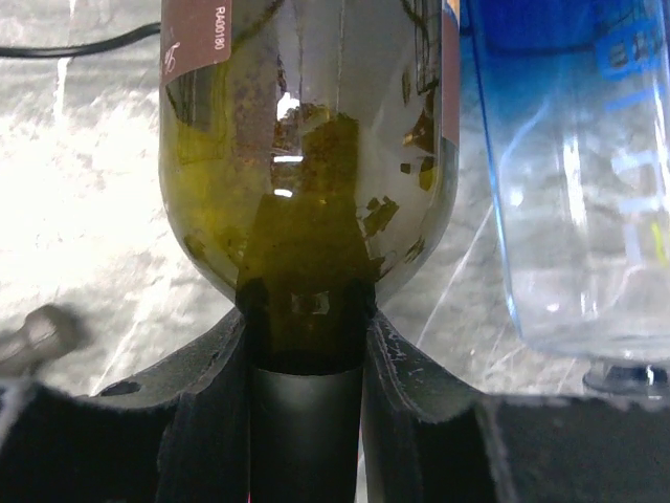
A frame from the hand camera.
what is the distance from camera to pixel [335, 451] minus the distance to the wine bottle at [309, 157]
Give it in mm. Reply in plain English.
It's 22 mm farther away.
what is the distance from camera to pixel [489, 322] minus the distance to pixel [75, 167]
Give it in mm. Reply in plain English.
It's 43 mm farther away.
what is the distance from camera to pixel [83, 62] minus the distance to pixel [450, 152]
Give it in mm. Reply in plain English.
It's 46 mm farther away.
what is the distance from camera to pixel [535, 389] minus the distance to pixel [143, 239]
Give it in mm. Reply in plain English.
It's 44 mm farther away.
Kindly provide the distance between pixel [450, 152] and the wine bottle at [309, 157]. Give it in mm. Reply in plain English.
Roughly 41 mm in a straight line.
